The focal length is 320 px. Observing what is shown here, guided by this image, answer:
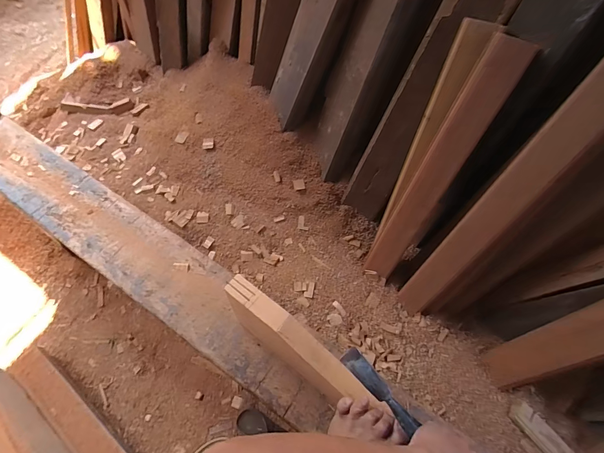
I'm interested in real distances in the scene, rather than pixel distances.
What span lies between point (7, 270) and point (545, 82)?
2.029 m

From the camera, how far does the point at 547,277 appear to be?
80.2 centimetres

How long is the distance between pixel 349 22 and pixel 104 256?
33.04 inches

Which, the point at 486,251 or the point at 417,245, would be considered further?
the point at 417,245

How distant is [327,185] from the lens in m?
1.076

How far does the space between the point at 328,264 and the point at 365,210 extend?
22.9 centimetres

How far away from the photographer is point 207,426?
3.789 ft

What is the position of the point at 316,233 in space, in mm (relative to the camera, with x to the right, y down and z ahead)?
(47, 23, 1077)

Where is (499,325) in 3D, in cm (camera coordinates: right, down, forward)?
(57.6, 29.0, 93.3)

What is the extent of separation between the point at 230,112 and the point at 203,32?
382 mm

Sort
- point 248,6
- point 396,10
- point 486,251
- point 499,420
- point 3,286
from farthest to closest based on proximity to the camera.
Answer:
point 3,286 → point 248,6 → point 499,420 → point 486,251 → point 396,10

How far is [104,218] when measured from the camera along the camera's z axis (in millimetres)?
841

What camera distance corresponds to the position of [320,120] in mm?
1010

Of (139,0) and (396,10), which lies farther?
(139,0)

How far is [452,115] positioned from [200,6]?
0.987m

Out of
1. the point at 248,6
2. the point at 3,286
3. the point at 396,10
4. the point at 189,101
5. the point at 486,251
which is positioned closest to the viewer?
the point at 396,10

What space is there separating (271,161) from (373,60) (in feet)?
1.487

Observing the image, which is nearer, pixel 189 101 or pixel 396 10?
pixel 396 10

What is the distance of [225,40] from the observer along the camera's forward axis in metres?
1.211

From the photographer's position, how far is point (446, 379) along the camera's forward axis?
2.985 ft

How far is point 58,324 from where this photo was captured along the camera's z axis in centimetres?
134.9

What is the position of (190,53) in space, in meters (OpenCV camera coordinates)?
(-0.450, -0.698, 1.286)

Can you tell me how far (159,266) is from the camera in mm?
776
